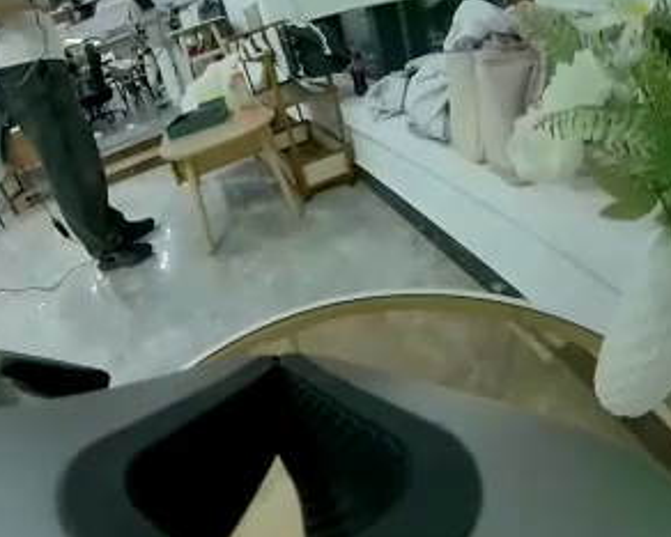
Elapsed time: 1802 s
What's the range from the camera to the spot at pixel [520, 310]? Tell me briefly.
The spot at pixel [520, 310] sits about 390 millimetres away.
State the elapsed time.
1802 s
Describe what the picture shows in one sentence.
A gripper's camera looks over a round table edge with a white vase of flowers, toward a room with a shiny floor, a small wooden table, a white ledge with cloth items on it, and a person standing at the left.
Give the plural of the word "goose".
Geese
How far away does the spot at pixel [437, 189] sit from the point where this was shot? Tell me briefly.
Somewhere near 1022 millimetres.
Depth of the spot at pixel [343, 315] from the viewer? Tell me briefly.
That's 456 millimetres.
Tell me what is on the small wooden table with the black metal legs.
Its legs are light wood, not black metal; a dark box and something whitish are on it.
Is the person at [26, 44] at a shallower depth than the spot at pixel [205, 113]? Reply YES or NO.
YES
